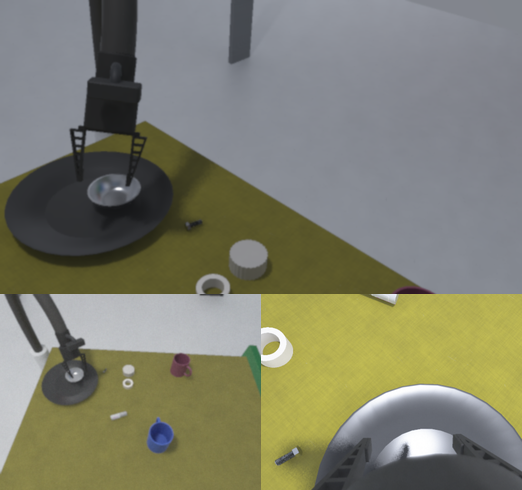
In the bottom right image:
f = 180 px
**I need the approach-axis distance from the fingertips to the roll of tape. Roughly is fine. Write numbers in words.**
five inches

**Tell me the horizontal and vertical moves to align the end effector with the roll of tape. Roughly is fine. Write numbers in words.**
seven inches to the left, four inches up

